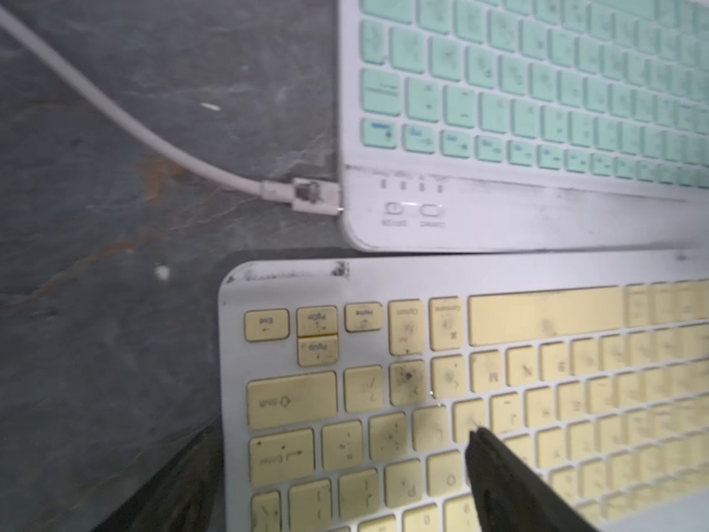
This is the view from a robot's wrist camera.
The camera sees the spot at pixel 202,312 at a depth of 0.095 metres.
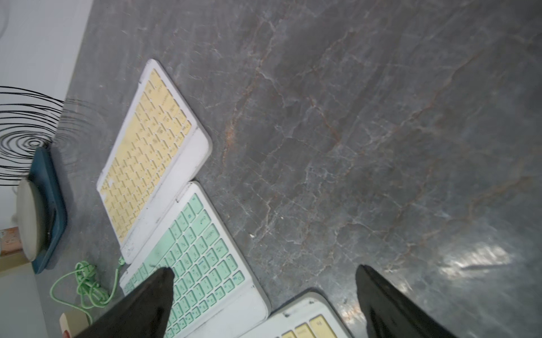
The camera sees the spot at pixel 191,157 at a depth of 0.207 metres.
